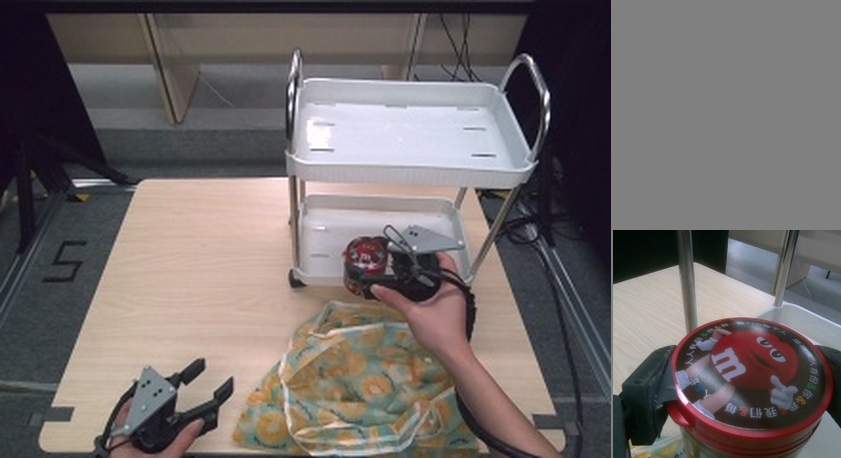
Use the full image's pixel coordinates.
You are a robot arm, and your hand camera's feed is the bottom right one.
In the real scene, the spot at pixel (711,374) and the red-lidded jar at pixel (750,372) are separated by 0.015 metres, point to point.
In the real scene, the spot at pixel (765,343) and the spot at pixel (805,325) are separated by 0.262 metres, point to point.
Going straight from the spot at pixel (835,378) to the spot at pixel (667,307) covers 0.403 metres.
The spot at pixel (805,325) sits 0.327 metres from the camera.
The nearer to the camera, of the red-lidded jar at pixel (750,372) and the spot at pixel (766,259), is the red-lidded jar at pixel (750,372).
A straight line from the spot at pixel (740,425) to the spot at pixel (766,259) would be 2.530 metres long.
